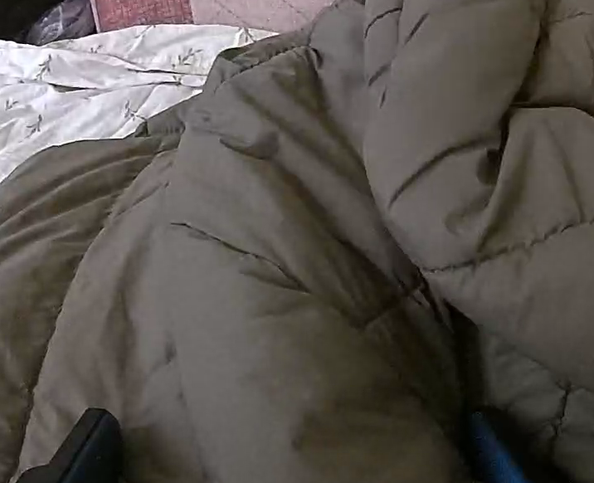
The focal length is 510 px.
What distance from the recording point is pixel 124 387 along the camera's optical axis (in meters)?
0.107

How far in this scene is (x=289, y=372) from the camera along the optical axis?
0.086 metres

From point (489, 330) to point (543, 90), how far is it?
6.1 centimetres

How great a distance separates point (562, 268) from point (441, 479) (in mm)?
43

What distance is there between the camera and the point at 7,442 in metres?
0.104

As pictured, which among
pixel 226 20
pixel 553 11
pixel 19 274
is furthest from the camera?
pixel 226 20

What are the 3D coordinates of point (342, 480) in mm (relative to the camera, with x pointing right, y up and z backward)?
(7, -38, -74)

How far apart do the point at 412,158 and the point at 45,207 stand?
0.415 ft

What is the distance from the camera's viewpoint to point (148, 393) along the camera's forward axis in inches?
4.08

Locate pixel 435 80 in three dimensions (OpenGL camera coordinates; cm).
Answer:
(3.0, 3.5, -10.3)

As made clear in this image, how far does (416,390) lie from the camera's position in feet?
0.317

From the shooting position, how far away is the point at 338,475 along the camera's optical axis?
0.075 metres

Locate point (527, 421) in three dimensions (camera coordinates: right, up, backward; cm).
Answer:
(4.8, -3.6, -9.3)

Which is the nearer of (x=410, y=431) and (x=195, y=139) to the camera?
(x=410, y=431)

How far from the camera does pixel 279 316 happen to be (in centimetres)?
9.4

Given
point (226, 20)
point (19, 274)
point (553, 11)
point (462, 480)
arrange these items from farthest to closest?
point (226, 20), point (19, 274), point (553, 11), point (462, 480)

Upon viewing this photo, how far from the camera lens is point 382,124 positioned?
0.352ft

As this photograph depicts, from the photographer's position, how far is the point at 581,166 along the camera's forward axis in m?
0.092

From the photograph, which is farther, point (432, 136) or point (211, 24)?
point (211, 24)

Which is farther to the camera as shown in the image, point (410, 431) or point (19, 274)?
point (19, 274)

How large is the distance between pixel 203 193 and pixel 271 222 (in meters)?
0.021

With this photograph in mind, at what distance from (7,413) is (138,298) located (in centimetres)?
4.7

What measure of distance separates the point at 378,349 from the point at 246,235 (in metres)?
0.036
